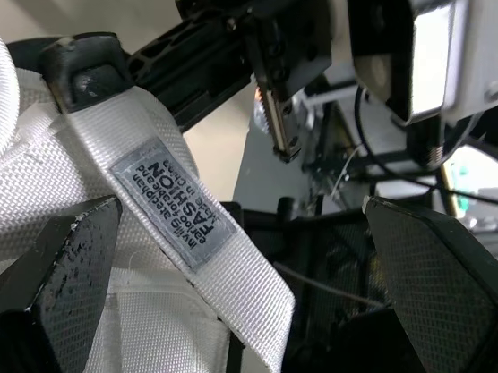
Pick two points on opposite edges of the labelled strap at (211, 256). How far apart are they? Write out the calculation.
Actual size: about 9.0 cm
Edges: (105, 100), (281, 357)
Size in pixels = sqrt((281 - 105)^2 + (357 - 100)^2) = 311 px
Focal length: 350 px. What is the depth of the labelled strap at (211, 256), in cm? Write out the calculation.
Depth = focal length * actual size / size in pixels = 350 * 9.0 / 311 = 10.1 cm
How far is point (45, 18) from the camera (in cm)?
14.5
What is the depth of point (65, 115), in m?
0.096
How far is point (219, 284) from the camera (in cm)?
9.8
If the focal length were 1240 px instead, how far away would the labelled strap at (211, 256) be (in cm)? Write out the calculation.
Depth = focal length * actual size / size in pixels = 1240 * 9.0 / 311 = 35.9 cm
